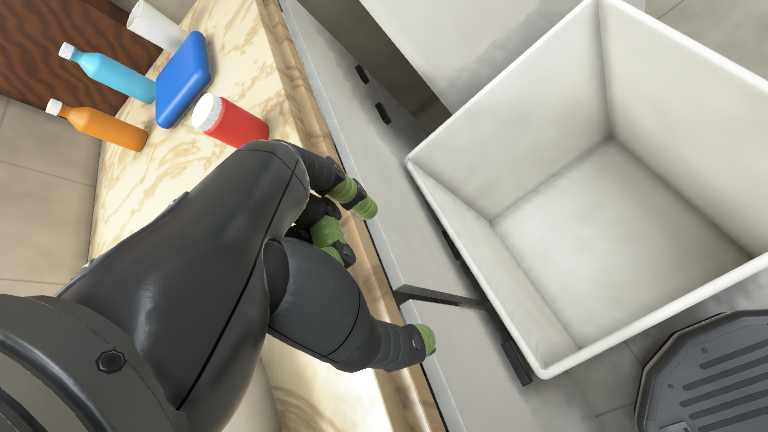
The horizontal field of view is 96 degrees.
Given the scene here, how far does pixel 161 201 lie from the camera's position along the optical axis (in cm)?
67.1

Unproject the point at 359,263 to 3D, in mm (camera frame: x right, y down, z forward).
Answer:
(-27, 53, 386)

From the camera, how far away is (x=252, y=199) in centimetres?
10.0

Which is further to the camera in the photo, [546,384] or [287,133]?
[546,384]

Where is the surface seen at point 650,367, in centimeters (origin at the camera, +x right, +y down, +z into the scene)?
(54.7, 31.1, 70.7)

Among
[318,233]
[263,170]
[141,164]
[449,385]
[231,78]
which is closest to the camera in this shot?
[263,170]

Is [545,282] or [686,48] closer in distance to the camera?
[686,48]

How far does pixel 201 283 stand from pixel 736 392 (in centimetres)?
92.0

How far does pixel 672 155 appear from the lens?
2.653ft

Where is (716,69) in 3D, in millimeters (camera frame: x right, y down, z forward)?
(485, -214, 503)

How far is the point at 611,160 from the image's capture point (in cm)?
104.5

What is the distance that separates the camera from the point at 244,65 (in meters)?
0.62

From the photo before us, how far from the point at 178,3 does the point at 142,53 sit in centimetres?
16.5

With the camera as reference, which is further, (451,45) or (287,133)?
(451,45)

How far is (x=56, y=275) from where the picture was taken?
2.463 ft

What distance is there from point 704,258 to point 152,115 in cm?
141.2

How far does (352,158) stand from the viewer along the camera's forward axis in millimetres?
549

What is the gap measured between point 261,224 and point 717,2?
59.22 inches

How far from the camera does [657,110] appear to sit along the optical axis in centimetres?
72.4

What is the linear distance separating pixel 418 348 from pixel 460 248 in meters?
0.51

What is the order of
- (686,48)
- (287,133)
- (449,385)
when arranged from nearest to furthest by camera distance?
(449,385) → (287,133) → (686,48)

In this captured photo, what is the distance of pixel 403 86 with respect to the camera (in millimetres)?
1403

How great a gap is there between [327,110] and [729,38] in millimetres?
1176
